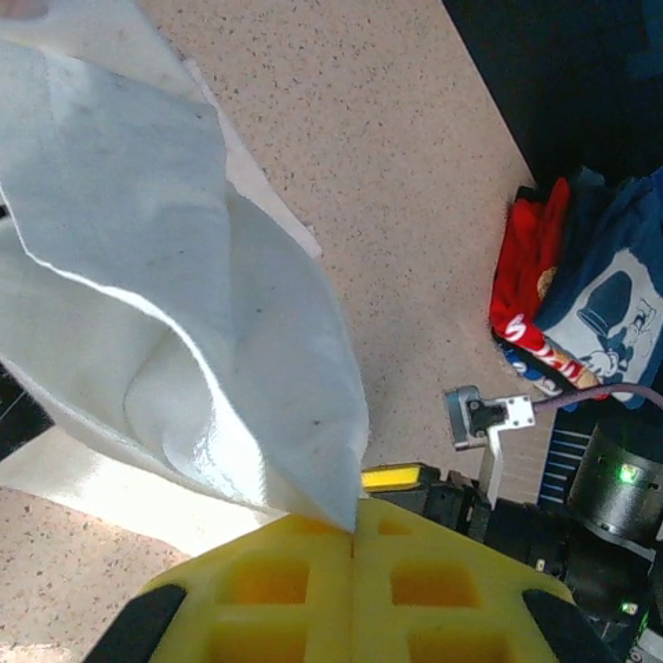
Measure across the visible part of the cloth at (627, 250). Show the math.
Actual size ~ 22.8 cm
Edges: (593, 372), (649, 178)
Size in the image = sqrt((649 - 593)**2 + (372 - 178)**2) = 202 px
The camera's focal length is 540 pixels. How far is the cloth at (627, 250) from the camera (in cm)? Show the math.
Distance = focal length * actual size / size in the image = 540 * 22.8 / 202 = 61.0 cm
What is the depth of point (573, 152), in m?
0.66
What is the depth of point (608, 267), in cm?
59.9
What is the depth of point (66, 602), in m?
0.28
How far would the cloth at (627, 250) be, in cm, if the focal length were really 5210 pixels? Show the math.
Distance = focal length * actual size / size in the image = 5210 * 22.8 / 202 = 588.1 cm
